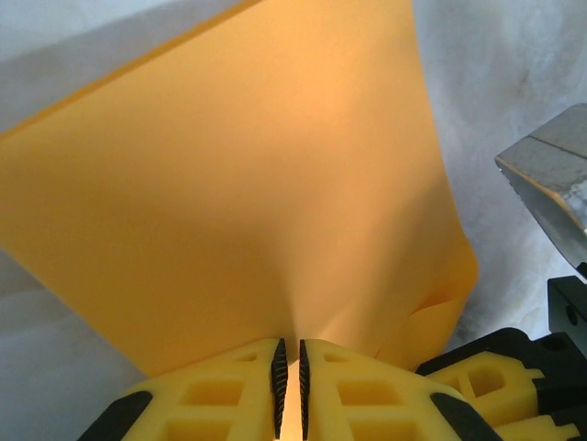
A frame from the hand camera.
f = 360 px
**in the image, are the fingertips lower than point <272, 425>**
no

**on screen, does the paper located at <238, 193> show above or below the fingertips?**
above

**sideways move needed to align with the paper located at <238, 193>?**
left by 0.011 m

